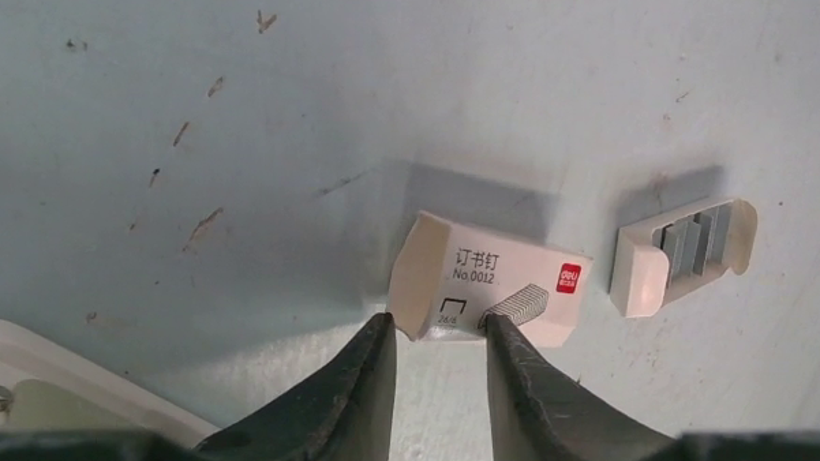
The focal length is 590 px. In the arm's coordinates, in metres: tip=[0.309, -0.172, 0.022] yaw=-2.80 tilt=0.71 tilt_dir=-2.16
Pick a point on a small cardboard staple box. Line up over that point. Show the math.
Small cardboard staple box: at (472, 272)
Where the gripper would land: (439, 323)
Gap right in the image ≈ 0.009 m
Gap up in the image ≈ 0.014 m
Image right, in the arm's axes = (cos(yaw), sin(yaw)) = (cos(-2.80), sin(-2.80)) = (-0.942, -0.335)
Image up, in the arm's axes = (-sin(yaw), cos(yaw)) = (0.335, -0.942)
Move = gap right · image right + gap up · image up = 0.009 · (-0.942, -0.335) + 0.014 · (0.335, -0.942) = (-0.004, -0.016) m
New position = tip + move = (0.309, -0.172) + (-0.004, -0.016) = (0.305, -0.188) m
Distance to move = √((-0.004)² + (-0.016)²) = 0.016 m
Lined up before the move (within 0.02 m)? 0.016 < 0.02, so yes
